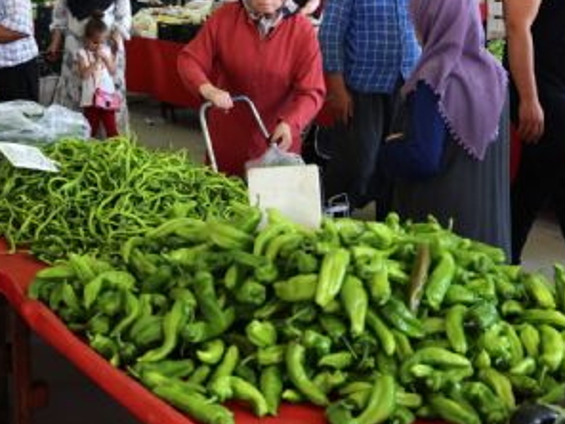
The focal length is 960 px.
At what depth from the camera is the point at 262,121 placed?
3.94 meters

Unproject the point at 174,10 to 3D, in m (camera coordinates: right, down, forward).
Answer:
(-1.43, -2.68, 12.75)

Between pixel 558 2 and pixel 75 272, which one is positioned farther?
pixel 558 2

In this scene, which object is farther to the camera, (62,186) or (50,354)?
(50,354)

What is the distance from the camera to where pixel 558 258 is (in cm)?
553

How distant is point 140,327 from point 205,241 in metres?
0.35

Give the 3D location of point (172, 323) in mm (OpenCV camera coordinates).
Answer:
(-233, 237, 2117)

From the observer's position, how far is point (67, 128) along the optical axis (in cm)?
366

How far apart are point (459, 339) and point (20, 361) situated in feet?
4.21

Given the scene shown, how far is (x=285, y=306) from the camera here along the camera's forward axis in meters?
2.11

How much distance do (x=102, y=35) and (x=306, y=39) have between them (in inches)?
110

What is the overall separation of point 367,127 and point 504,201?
151cm

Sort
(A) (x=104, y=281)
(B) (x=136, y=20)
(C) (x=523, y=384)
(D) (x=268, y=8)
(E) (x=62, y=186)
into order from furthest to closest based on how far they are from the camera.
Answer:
(B) (x=136, y=20) > (D) (x=268, y=8) > (E) (x=62, y=186) > (A) (x=104, y=281) > (C) (x=523, y=384)

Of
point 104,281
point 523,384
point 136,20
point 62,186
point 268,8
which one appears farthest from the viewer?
point 136,20

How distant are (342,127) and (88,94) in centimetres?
213

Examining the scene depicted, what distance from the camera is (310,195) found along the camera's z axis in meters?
2.49

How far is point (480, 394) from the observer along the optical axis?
5.92ft

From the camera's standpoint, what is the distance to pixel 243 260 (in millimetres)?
2175

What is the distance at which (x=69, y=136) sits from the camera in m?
3.65

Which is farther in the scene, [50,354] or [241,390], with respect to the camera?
[50,354]

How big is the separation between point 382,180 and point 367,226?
57.4 inches

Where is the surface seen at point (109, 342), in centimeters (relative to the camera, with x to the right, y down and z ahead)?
(-37, 28, 214)

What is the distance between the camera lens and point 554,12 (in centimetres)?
405
